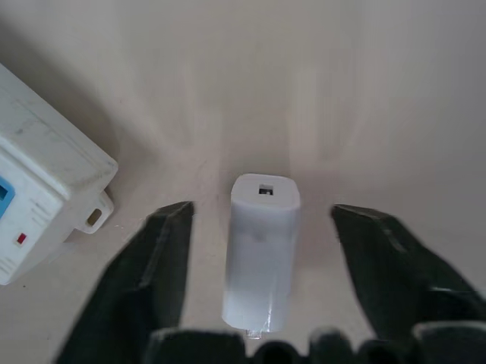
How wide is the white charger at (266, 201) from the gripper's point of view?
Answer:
2.2 cm
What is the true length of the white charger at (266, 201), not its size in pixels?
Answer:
6.0 cm
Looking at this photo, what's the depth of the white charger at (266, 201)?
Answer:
10.0 cm
